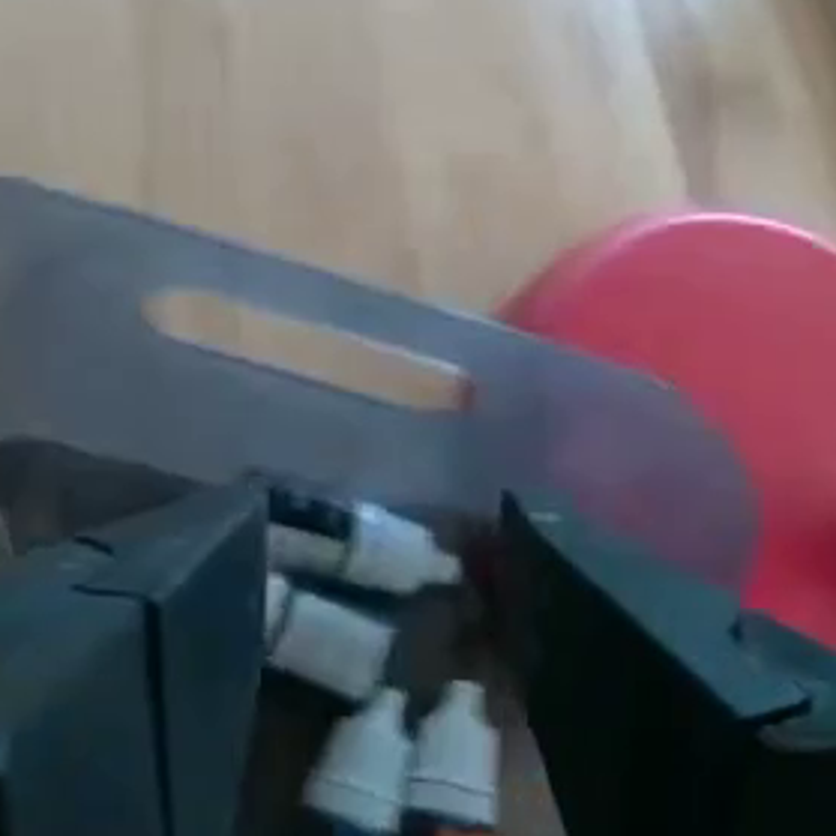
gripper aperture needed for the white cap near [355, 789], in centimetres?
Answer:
1.5cm.
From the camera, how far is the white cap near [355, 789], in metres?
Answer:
0.174m.
